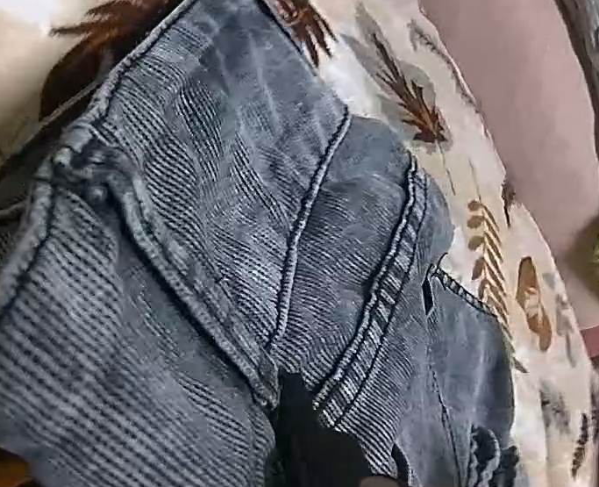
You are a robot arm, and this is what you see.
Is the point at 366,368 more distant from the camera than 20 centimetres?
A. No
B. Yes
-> A
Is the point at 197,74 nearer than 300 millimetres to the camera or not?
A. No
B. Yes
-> B
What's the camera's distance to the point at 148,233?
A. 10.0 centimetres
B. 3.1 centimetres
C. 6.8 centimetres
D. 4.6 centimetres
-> A
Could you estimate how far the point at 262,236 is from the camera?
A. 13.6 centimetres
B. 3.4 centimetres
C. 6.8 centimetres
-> A
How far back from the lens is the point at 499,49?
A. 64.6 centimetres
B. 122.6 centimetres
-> A
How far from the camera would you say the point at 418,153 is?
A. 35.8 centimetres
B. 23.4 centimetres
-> A
